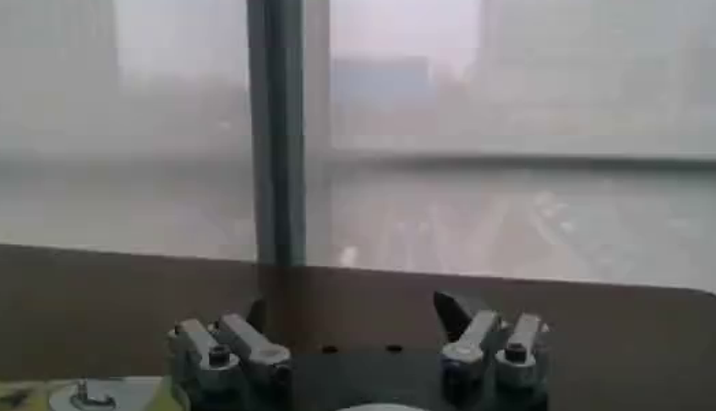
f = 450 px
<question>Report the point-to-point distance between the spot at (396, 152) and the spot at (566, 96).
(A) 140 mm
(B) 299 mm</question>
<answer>(B)</answer>
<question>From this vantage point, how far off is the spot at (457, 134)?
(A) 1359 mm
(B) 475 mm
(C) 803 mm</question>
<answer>(C)</answer>
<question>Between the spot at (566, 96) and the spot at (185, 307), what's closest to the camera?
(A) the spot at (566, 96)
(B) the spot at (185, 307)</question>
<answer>(B)</answer>
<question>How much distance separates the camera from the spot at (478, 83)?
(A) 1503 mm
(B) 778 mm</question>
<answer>(B)</answer>
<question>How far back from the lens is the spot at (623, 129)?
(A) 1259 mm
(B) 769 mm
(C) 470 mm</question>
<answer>(B)</answer>
